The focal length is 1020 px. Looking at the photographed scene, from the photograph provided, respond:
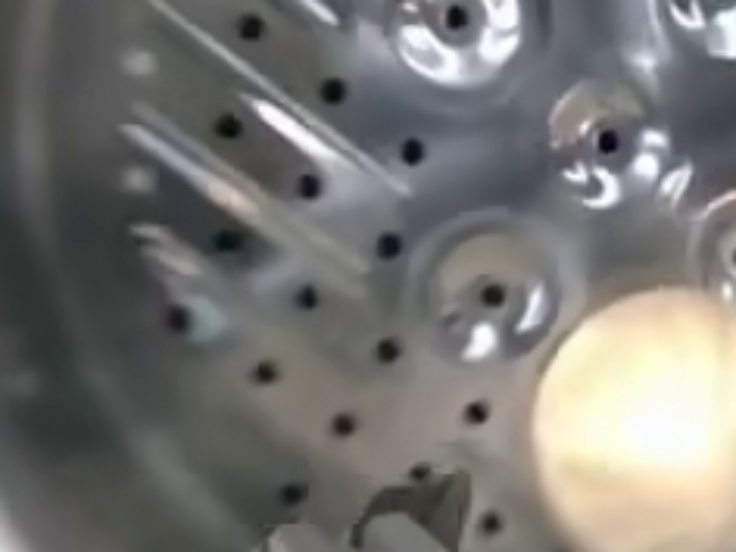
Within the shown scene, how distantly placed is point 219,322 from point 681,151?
12.6cm

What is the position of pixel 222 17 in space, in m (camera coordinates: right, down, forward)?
(-0.033, -0.062, 0.256)

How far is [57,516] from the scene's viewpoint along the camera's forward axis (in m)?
0.230

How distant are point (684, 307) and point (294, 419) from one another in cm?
10.3

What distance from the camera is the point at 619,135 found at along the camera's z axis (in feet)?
0.864

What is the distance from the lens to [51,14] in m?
0.242

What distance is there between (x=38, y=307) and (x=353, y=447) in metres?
0.083

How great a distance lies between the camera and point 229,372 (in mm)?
269

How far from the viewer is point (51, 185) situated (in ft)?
0.815

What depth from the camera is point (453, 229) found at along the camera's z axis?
0.268 meters

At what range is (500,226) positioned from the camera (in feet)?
0.880

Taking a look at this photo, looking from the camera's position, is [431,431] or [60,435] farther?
[431,431]

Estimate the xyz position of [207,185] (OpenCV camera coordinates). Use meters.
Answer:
(-0.037, -0.022, 0.262)

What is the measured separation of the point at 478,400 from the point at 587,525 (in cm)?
4.5

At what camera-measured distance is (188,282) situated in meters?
0.265

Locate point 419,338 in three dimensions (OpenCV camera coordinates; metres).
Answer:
(0.014, 0.016, 0.272)

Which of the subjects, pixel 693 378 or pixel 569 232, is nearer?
pixel 693 378

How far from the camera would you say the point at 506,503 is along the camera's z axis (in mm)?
283

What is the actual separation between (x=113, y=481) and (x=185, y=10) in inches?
4.28

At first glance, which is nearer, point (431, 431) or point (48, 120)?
point (48, 120)

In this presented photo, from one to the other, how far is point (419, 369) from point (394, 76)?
0.076 metres
